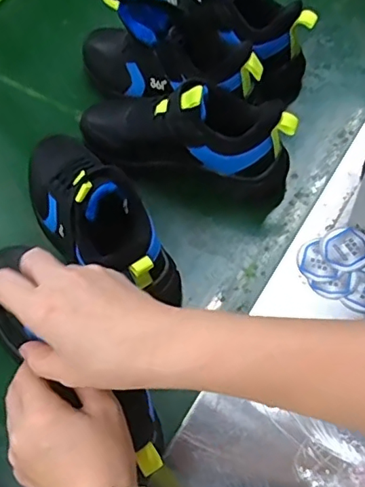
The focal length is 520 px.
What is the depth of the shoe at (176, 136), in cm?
57.3
